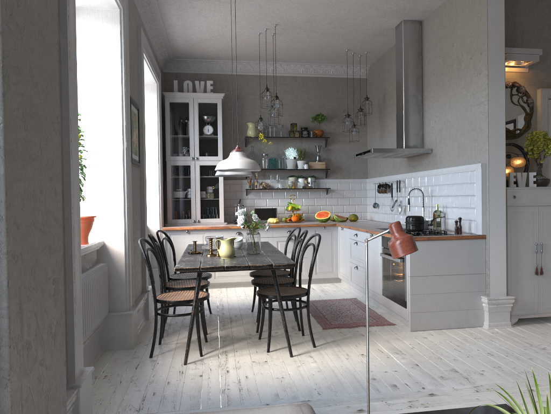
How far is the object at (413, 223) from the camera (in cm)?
454.8
